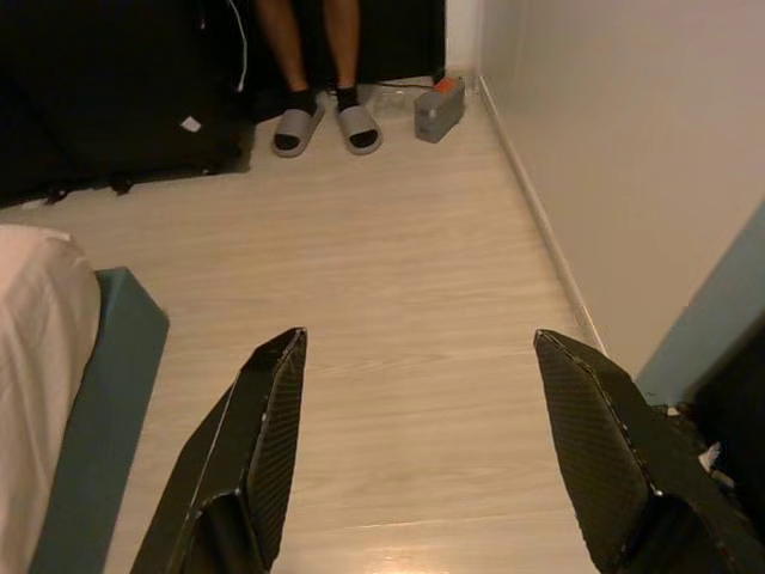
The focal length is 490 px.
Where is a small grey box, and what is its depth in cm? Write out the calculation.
Location: (440, 109)
Edges: (439, 80), (439, 140)
Span in the image = 140 - 80 = 60 px
Actual span ≈ 16.6 cm
Depth = focal length * actual span / span in the image = 490 * 16.6 / 60 = 135.6 cm
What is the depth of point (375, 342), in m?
0.987
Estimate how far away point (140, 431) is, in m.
0.911
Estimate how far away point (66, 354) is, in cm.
70.6
